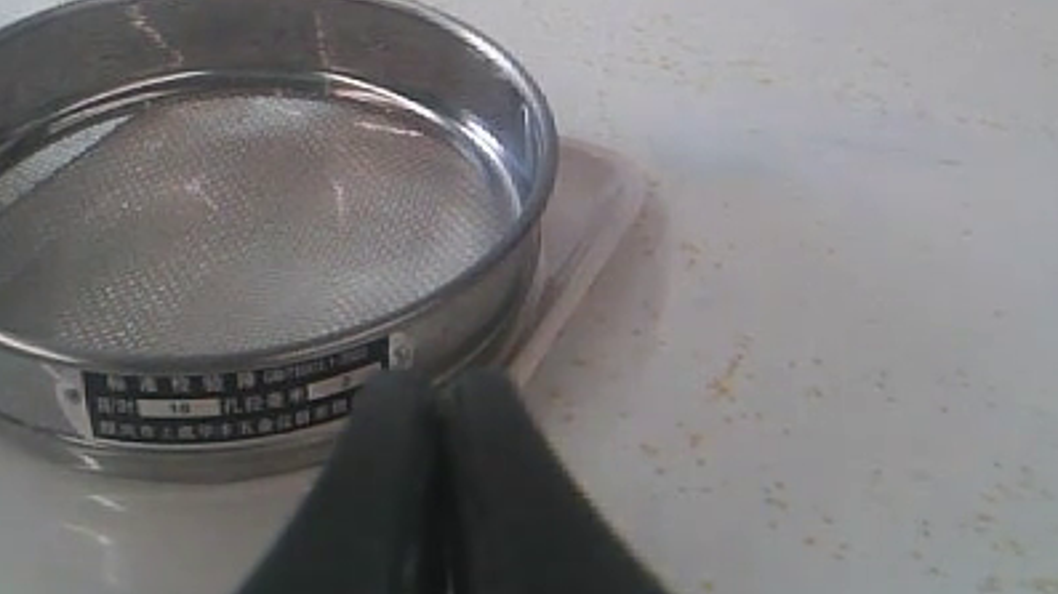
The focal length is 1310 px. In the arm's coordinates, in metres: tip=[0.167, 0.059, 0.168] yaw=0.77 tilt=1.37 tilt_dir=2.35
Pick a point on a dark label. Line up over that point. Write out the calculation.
Dark label: at (230, 398)
Spot straight below the gripper: below the picture
Offset right in the picture ≈ -0.047 m
Offset up in the picture ≈ 0.153 m
Picture right, in the arm's axes = (cos(yaw), sin(yaw)) = (cos(0.77), sin(0.77)) = (0.718, 0.696)
Picture up, in the arm's axes = (-sin(yaw), cos(yaw)) = (-0.696, 0.718)
Move = offset right × picture right + offset up × picture up = -0.047 × (0.718, 0.696) + 0.153 × (-0.696, 0.718) = (-0.140, 0.077) m
Goal = tip + move = (0.167, 0.059) + (-0.140, 0.077) = (0.027, 0.136) m
Distance to move = √((-0.140)² + 0.077²) = 0.160 m
Lined up to begin with (within 0.02 m)? 0.160 ≥ 0.02, so no
